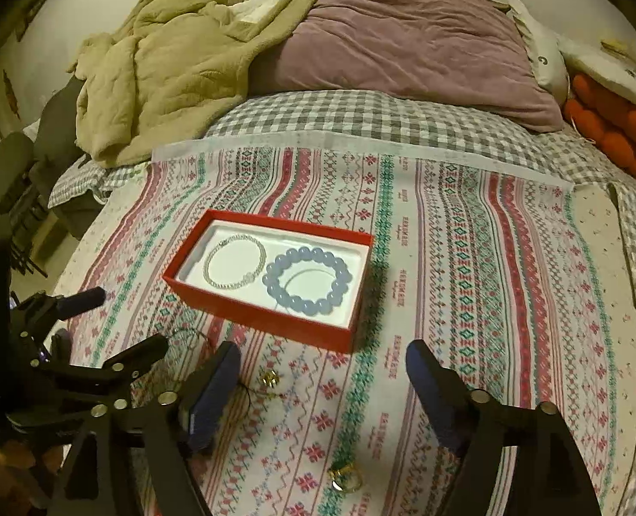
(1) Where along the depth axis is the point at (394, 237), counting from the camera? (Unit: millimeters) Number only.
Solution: 286
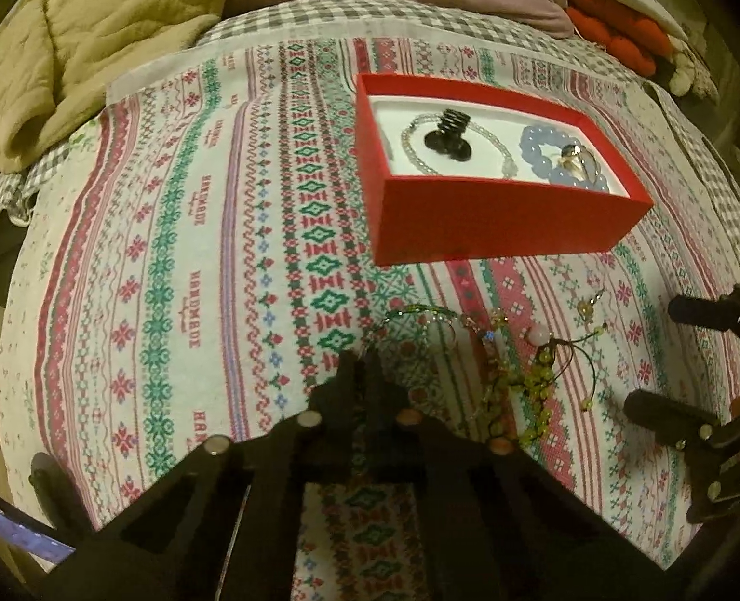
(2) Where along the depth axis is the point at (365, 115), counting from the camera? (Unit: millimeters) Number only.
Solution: 116
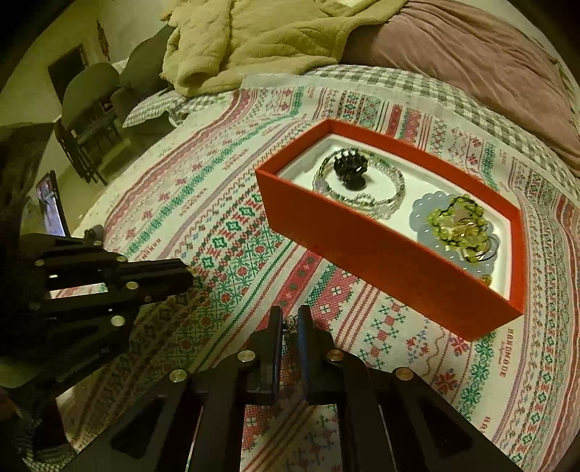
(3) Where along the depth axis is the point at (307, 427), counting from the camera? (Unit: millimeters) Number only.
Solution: 99
